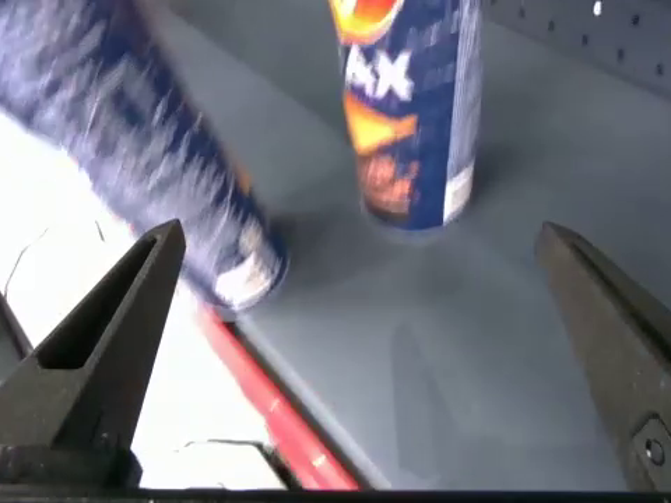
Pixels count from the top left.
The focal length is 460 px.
(1) Say the depth of pixel (x=540, y=37). Report lengths in cm.
Solution: Looks like 33.5 centimetres.
(2) How far is pixel (x=373, y=206) from me, looking through this camera? Report lengths in cm.
Solution: Close to 27.0 centimetres.
(3) Guess how far pixel (x=537, y=331) is from the lens. Report lengths in cm.
Solution: I'd say 23.6 centimetres.
(4) How far from the camera would you say pixel (x=571, y=412) is? Report lengths in cm.
Solution: 21.5 centimetres, roughly.
(5) Report the depth value at pixel (x=586, y=201). Report lengths in cm.
Solution: About 26.9 centimetres from the camera.
(6) So how far away from us is pixel (x=357, y=21) in this picture? Report lengths in cm.
Solution: About 17.6 centimetres.
(7) Length of the straight line joining pixel (x=571, y=412) and pixel (x=537, y=331)? Report lengths in cm.
Solution: I'd say 4.0 centimetres.
(8) how far between pixel (x=357, y=21) and pixel (x=586, y=201)
Report lengths in cm.
Solution: Close to 17.5 centimetres.
